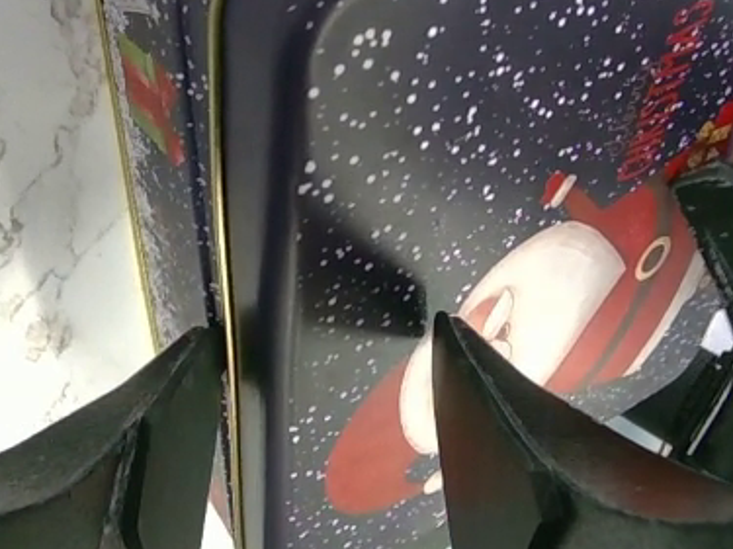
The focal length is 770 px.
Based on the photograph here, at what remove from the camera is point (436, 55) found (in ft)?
0.361

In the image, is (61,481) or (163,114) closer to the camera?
(61,481)

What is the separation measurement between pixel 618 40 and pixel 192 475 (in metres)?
0.103

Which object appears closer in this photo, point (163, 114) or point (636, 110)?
point (163, 114)

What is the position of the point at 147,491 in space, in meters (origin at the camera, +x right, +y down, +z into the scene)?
(-0.025, 0.025, 0.087)

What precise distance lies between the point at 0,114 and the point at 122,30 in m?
0.031

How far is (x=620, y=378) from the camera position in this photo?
23.2 centimetres

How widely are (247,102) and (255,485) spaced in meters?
0.086

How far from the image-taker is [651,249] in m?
0.195

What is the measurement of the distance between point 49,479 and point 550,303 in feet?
0.423

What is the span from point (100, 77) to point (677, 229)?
0.143 meters

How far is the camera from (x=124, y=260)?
18.0 cm

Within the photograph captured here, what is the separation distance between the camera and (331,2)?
94mm

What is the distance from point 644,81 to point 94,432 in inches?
4.63

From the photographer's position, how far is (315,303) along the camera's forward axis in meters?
0.126

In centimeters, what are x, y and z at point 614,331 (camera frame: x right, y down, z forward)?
(6.6, 1.5, 21.0)

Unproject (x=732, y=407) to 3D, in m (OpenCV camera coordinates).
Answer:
(0.199, 0.072, 0.429)

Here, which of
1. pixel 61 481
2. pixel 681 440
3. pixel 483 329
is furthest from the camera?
pixel 681 440

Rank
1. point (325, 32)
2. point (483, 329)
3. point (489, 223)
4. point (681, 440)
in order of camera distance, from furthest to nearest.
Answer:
point (681, 440) → point (483, 329) → point (489, 223) → point (325, 32)

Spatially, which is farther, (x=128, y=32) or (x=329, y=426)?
(x=329, y=426)

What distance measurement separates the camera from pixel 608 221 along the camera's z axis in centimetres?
17.3

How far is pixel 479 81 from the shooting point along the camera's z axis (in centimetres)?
11.9

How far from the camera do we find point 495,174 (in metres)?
0.137
